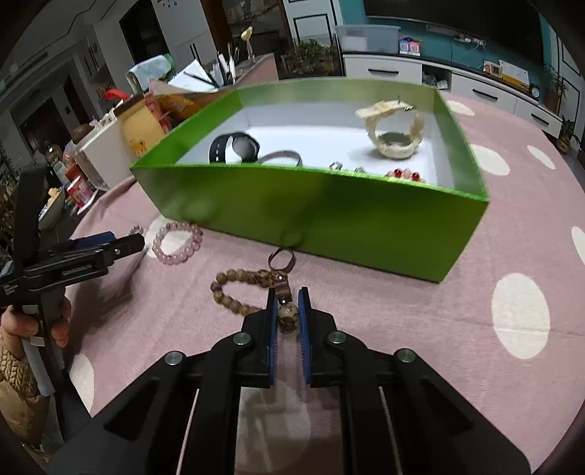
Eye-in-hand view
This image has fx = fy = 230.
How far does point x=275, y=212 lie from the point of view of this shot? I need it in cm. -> approximately 13.6 centimeters
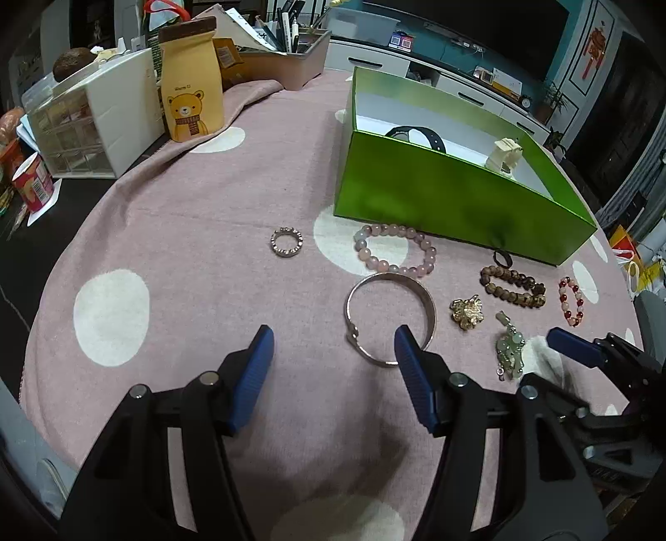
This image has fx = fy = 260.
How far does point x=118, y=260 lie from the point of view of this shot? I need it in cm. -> approximately 13.9 centimeters
